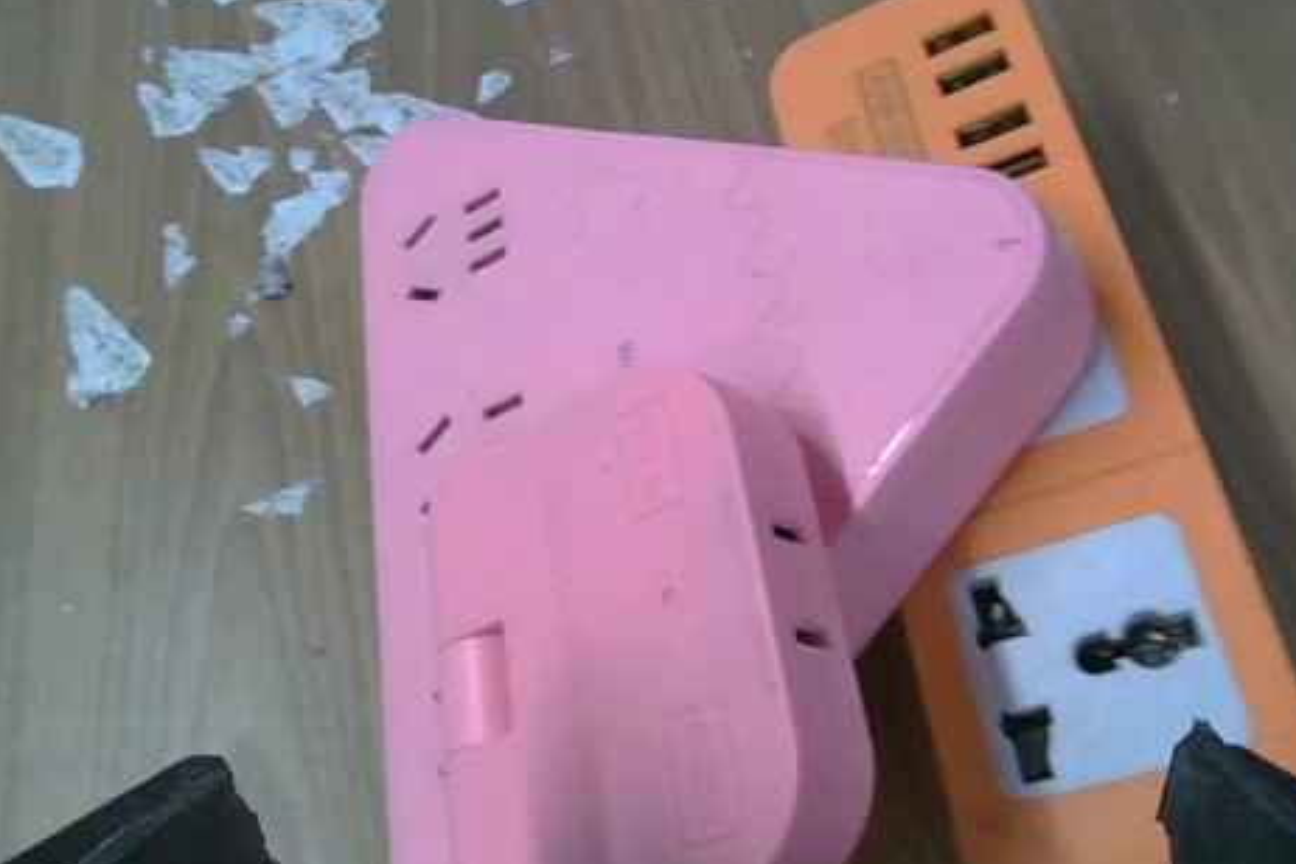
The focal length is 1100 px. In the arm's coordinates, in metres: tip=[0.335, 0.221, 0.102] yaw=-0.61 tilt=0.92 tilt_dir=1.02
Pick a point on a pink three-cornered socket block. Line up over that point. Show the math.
Pink three-cornered socket block: at (736, 295)
Going straight down, the gripper lands at: (731, 840)
Gap right in the image ≈ 0.001 m
Gap up in the image ≈ 0.077 m
Image right, in the arm's axes = (cos(yaw), sin(yaw)) = (cos(-0.61), sin(-0.61)) = (0.820, -0.573)
Image up, in the arm's axes = (-sin(yaw), cos(yaw)) = (0.573, 0.820)
Move = gap right × image right + gap up × image up = 0.001 × (0.820, -0.573) + 0.077 × (0.573, 0.820) = (0.045, 0.063) m
Goal = tip + move = (0.335, 0.221) + (0.045, 0.063) = (0.380, 0.284) m
Distance to move = √(0.045² + 0.063²) = 0.077 m
Lined up to begin with (within 0.02 m)? 0.077 ≥ 0.02, so no
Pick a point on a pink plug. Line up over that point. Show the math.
Pink plug: at (624, 660)
Going straight down, the gripper lands at: (731, 840)
Gap right in the image ≈ -0.012 m
Gap up in the image ≈ 0.021 m
Image right, in the arm's axes = (cos(yaw), sin(yaw)) = (cos(-0.61), sin(-0.61)) = (0.820, -0.573)
Image up, in the arm's axes = (-sin(yaw), cos(yaw)) = (0.573, 0.820)
Move = gap right × image right + gap up × image up = -0.012 × (0.820, -0.573) + 0.021 × (0.573, 0.820) = (0.002, 0.024) m
Goal = tip + move = (0.335, 0.221) + (0.002, 0.024) = (0.337, 0.245) m
Distance to move = √(0.002² + 0.024²) = 0.024 m
Lined up to begin with (within 0.02 m)? 0.024 ≥ 0.02, so no
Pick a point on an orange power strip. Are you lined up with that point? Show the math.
Orange power strip: at (1087, 660)
Going straight down, the gripper lands at: (731, 840)
Gap right in the image ≈ 0.048 m
Gap up in the image ≈ 0.027 m
Image right, in the arm's axes = (cos(yaw), sin(yaw)) = (cos(-0.61), sin(-0.61)) = (0.820, -0.573)
Image up, in the arm's axes = (-sin(yaw), cos(yaw)) = (0.573, 0.820)
Move = gap right × image right + gap up × image up = 0.048 × (0.820, -0.573) + 0.027 × (0.573, 0.820) = (0.055, -0.005) m
Goal = tip + move = (0.335, 0.221) + (0.055, -0.005) = (0.390, 0.216) m
Distance to move = √(0.055² + (-0.005)²) = 0.055 m
Lined up (within 0.02 m)? 0.055 ≥ 0.02, so no
